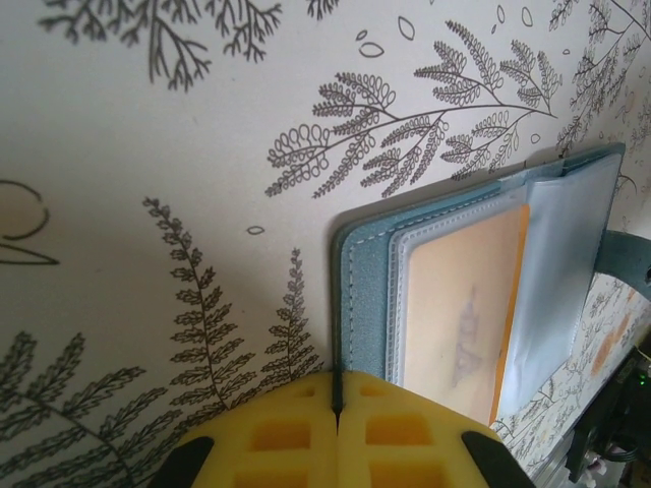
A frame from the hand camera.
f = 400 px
Question: Were the teal strap seen at column 625, row 253 and the wallet seen at column 460, row 289 swapped, would the camera then see the teal strap seen at column 625, row 253 to the right or left of the wallet seen at column 460, row 289?
Answer: left

Question: After exchanging the two side halves of this picture, would the right half contain the wallet seen at column 460, row 289?
Answer: no

Question: Stretching a string straight from the camera to each, which of the teal strap seen at column 625, row 253 or the wallet seen at column 460, row 289 needs less string?
Answer: the wallet

Question: Imagine walking toward the camera from a point far beyond both objects along its line of sight. Which would you reach second, the teal strap seen at column 625, row 253 or the wallet seen at column 460, row 289?
Answer: the wallet

